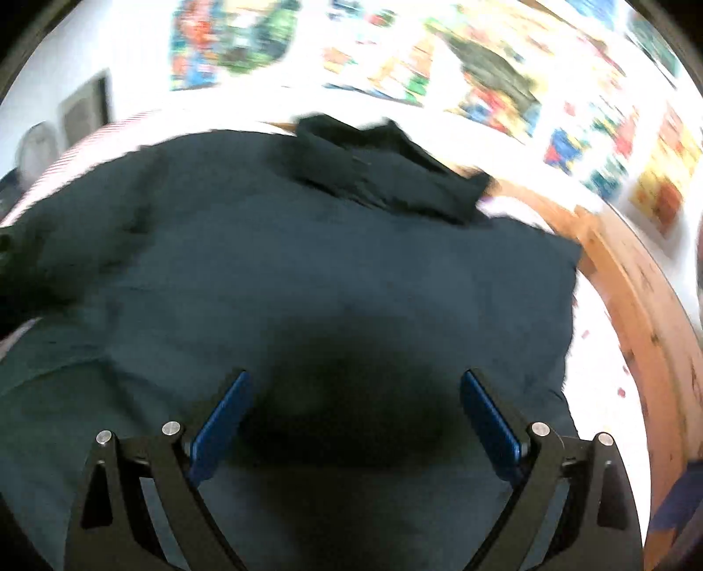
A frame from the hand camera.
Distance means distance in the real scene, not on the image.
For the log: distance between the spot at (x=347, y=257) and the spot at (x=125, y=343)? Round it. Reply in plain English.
The Euclidean distance from the spot at (x=347, y=257) to the spot at (x=125, y=343) measures 20 cm.
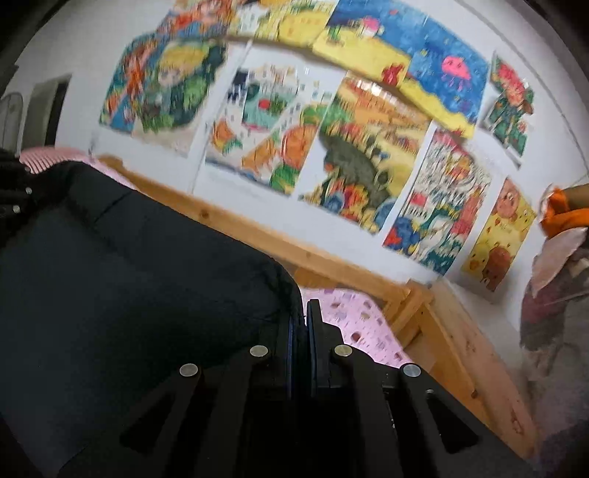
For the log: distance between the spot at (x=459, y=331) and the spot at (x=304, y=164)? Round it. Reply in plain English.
The Euclidean distance from the spot at (x=459, y=331) to the spot at (x=304, y=164) measures 55 cm.
